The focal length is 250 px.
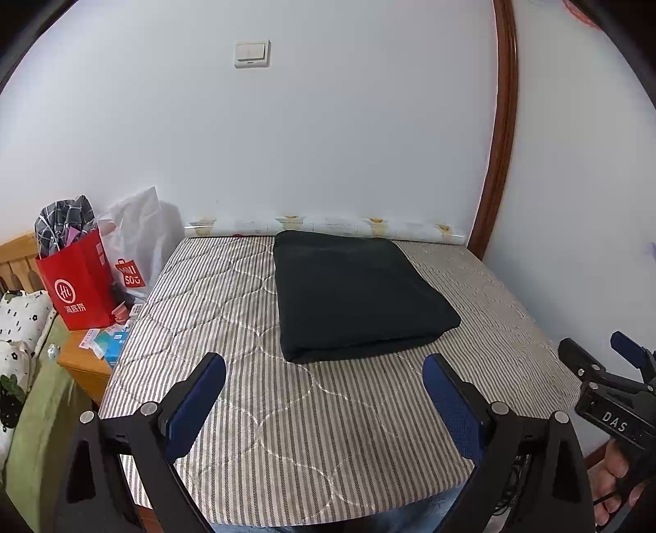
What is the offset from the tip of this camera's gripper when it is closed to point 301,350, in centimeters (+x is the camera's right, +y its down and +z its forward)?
(-2.9, 5.0, 18.6)

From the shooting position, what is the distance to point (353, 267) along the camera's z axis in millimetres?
438

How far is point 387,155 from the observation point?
0.636m

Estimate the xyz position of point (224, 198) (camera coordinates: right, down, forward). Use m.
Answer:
(-0.284, -0.242, 0.642)

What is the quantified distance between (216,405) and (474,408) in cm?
29.8

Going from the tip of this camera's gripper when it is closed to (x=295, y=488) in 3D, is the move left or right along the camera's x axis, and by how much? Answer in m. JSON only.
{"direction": "left", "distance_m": 0.031}

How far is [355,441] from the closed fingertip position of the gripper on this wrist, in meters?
0.195

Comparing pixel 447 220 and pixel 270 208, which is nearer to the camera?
pixel 270 208

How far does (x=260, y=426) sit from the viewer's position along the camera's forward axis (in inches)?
10.16

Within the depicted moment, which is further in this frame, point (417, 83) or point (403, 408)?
point (417, 83)

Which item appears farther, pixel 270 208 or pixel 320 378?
pixel 270 208

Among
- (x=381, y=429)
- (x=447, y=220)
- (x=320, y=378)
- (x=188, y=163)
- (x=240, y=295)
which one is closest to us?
(x=381, y=429)

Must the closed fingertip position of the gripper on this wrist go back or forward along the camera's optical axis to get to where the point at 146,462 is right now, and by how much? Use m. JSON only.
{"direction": "back", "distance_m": 0.089}

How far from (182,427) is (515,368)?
500 millimetres

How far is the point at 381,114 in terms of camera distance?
562mm

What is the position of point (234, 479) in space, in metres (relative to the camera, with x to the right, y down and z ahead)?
(-0.096, 0.207, 0.197)

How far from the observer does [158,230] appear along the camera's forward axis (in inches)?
22.93

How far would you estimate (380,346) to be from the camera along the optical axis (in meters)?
0.374

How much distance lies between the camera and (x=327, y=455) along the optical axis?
9.29 inches

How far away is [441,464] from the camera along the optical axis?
8.73 inches

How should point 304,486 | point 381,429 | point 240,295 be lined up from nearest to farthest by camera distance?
point 304,486 < point 381,429 < point 240,295

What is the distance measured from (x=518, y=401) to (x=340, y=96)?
77.2 cm

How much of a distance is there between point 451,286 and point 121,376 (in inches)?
27.27

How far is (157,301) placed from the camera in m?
0.427

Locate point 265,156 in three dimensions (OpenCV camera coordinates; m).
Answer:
(-0.156, -0.341, 0.595)

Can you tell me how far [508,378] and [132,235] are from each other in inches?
35.38

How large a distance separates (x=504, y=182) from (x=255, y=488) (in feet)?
3.376
